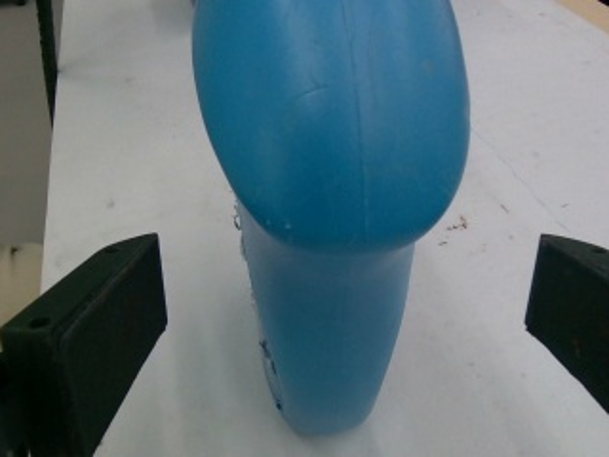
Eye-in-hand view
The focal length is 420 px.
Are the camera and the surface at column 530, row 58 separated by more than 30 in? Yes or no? no
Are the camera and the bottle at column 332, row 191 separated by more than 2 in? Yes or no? yes
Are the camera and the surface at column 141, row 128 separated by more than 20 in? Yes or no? no
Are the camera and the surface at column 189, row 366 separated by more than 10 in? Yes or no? no
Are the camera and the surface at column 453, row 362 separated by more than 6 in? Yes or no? yes
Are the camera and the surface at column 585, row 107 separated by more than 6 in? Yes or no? yes
